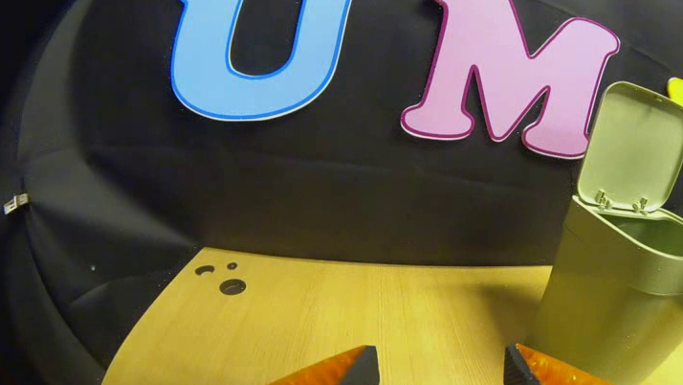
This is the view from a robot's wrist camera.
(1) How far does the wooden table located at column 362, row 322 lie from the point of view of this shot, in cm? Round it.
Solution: about 45 cm
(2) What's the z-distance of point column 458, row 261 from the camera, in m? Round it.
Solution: about 0.57 m
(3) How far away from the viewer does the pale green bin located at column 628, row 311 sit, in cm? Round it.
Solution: about 16 cm
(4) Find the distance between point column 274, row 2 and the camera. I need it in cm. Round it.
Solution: about 37 cm
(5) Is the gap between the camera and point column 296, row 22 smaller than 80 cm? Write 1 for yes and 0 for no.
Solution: 1
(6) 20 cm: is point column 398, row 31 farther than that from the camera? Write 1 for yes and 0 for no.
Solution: 1
